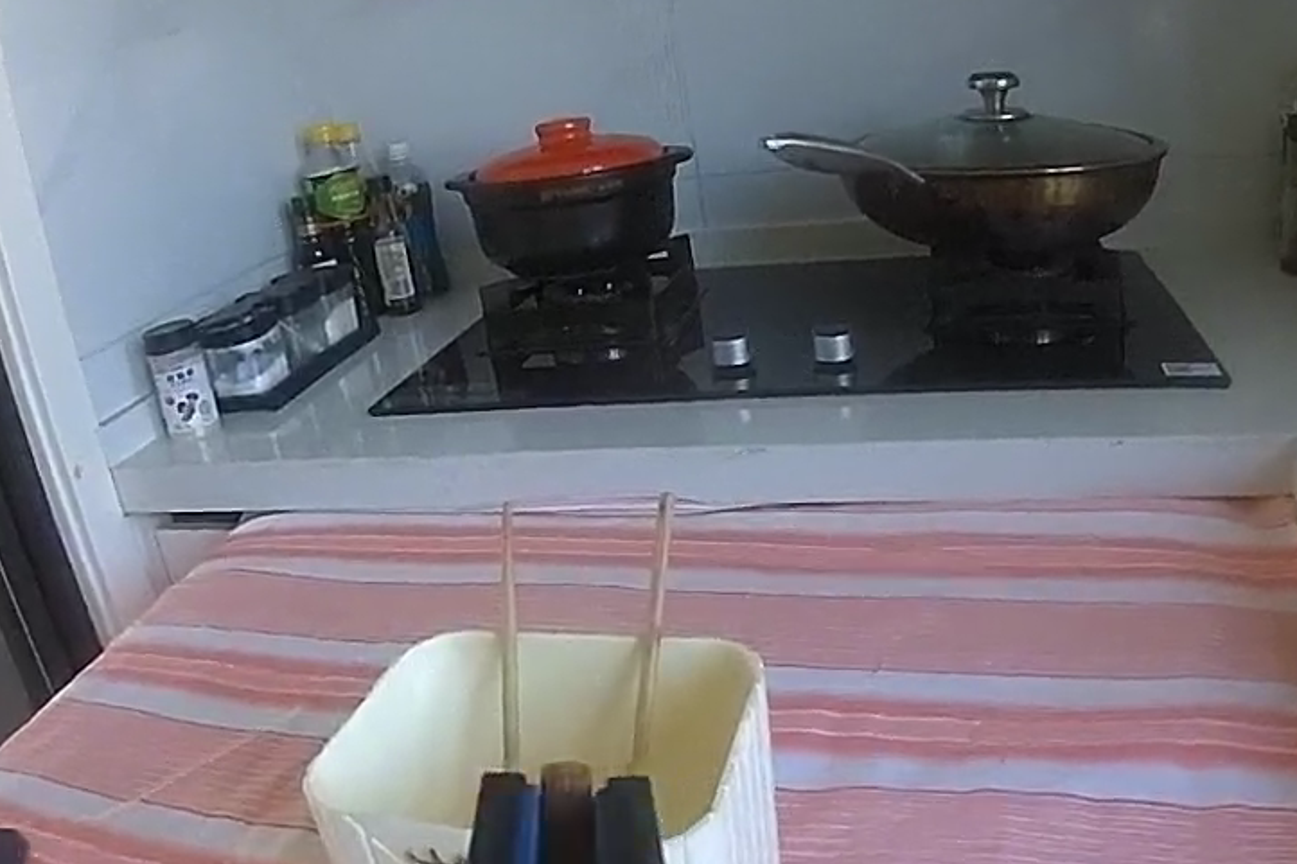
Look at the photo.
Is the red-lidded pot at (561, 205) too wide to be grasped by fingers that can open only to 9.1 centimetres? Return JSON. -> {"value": true}
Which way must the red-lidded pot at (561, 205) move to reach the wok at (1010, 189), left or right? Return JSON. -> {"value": "right"}
